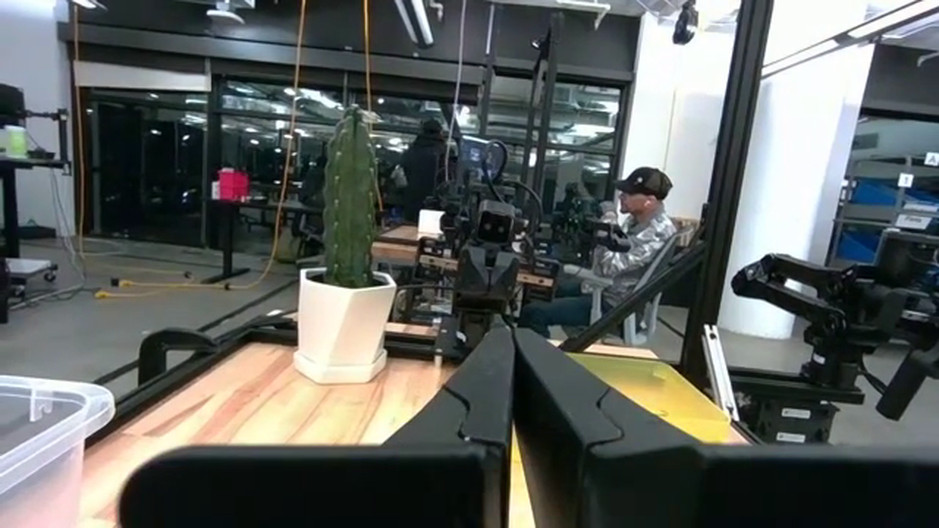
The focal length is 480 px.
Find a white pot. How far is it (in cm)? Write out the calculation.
Pixel: (341, 357)
Endpoints: (297, 324), (384, 330)
Span in pixels = √((384 - 297)² + (330 - 324)²) = 87 px
Real span ≈ 11.9 cm
Depth = focal length · real span / span in pixels = 480 · 11.9 / 87 = 65.7 cm
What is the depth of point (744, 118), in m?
0.706
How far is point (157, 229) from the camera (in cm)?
478.6
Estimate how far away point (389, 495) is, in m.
0.035
